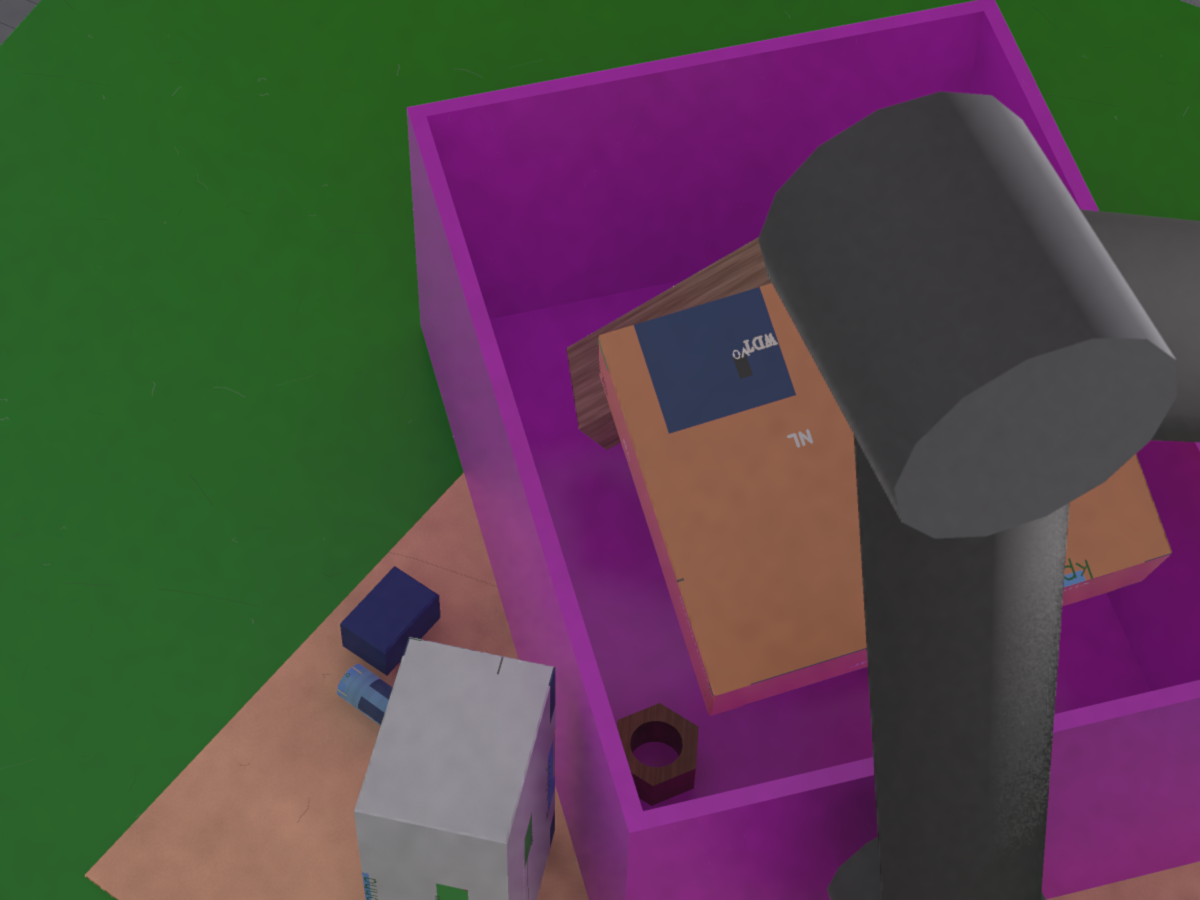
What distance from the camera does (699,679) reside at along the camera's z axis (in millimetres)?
1131

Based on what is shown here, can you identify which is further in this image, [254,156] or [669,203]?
[254,156]

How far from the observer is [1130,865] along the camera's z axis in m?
1.207

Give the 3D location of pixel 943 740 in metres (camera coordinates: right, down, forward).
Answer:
(0.106, 0.089, 0.806)

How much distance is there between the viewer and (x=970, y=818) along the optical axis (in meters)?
0.852

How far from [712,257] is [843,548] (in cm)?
35.0

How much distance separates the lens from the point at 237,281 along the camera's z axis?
4.653 feet

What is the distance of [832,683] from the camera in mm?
1274

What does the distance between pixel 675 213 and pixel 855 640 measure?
1.171ft

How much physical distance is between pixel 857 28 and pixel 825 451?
28.8cm

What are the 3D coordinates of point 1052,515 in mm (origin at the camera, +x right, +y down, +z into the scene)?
(123, 18, 711)

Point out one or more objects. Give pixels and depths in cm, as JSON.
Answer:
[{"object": "nut", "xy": [667, 733], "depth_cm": 124.5}]

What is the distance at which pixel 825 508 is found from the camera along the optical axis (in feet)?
3.594

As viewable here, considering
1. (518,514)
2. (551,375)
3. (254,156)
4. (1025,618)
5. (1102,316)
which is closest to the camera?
(1102,316)

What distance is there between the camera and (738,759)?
124.9 cm

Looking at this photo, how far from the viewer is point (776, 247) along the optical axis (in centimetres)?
66.9

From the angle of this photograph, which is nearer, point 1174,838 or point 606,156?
point 1174,838

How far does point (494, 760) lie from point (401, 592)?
214mm
